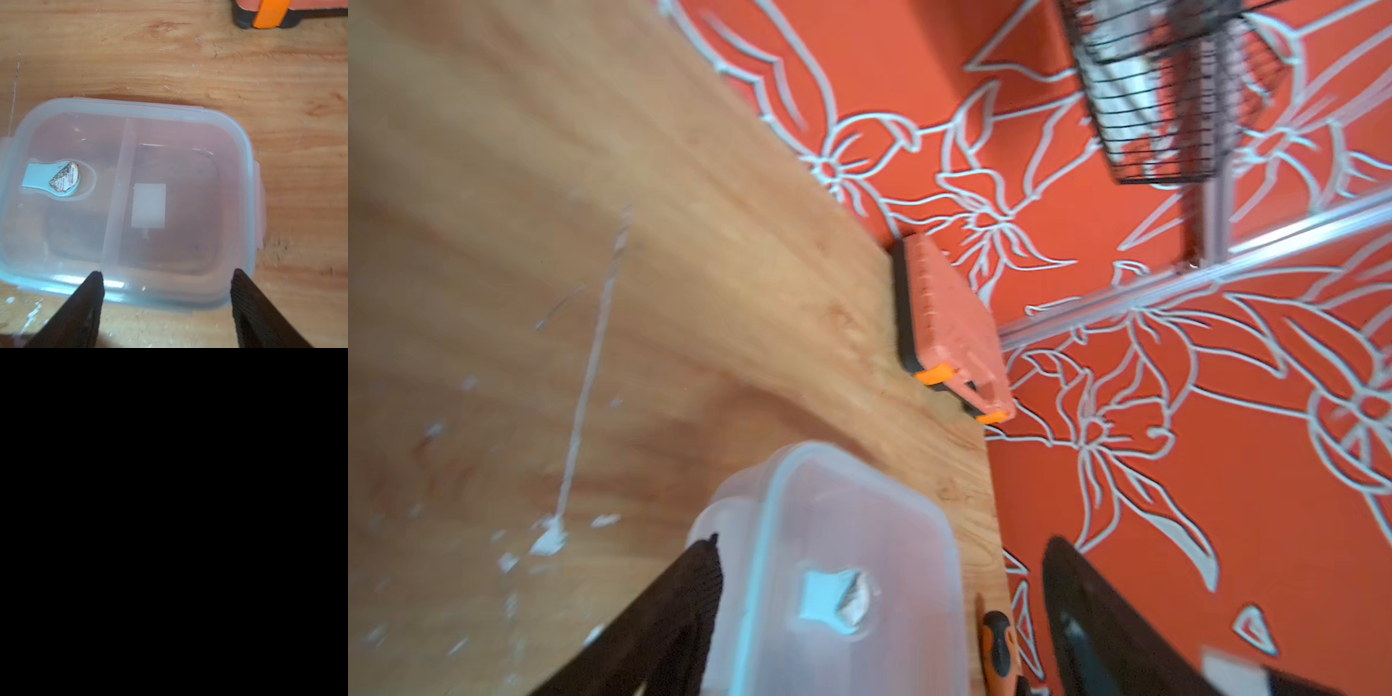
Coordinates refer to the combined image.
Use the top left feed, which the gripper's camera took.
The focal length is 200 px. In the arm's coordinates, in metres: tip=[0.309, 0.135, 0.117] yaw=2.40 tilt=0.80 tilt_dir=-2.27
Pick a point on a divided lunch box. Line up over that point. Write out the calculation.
Divided lunch box: at (118, 196)
Going straight down, the gripper lands at: (173, 262)
Offset right in the picture: about -0.061 m
Offset up in the picture: about 0.061 m
Picture right, in the arm's axes = (cos(yaw), sin(yaw)) = (cos(2.40), sin(2.40)) = (-0.737, 0.675)
Picture up, in the arm's axes = (-sin(yaw), cos(yaw)) = (-0.675, -0.737)
Move = offset right * picture right + offset up * picture up = -0.061 * (-0.737, 0.675) + 0.061 * (-0.675, -0.737) = (0.004, -0.086) m
Target = tip + move = (0.309, 0.135) + (0.004, -0.086) = (0.313, 0.049) m
Distance to move = sqrt(0.004^2 + (-0.086)^2) = 0.086 m
Lined up before moving (within 0.02 m)? 0.086 >= 0.02, so no
